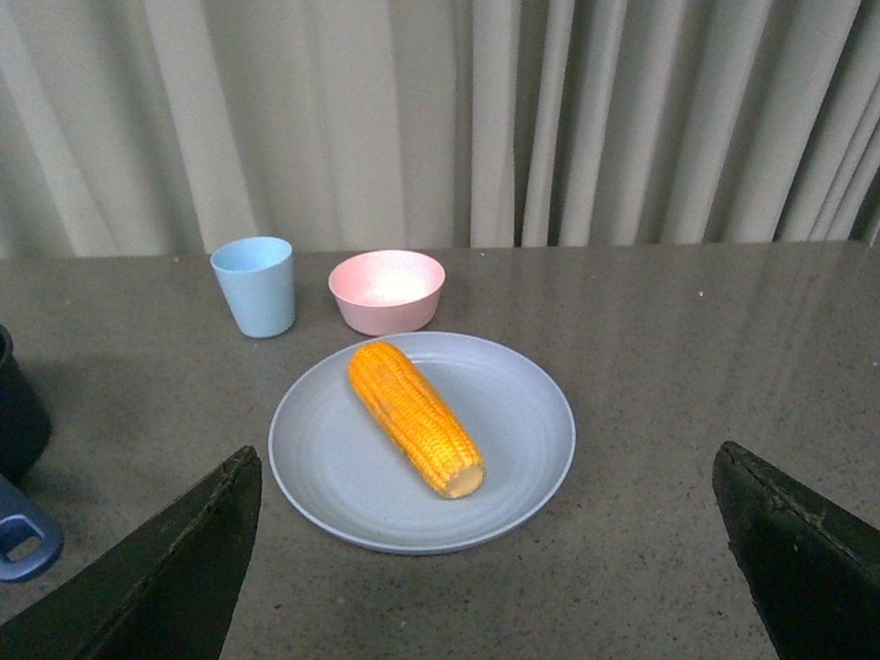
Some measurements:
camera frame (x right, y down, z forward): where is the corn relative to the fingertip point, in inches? (-1.8, 0.5, 12.2)
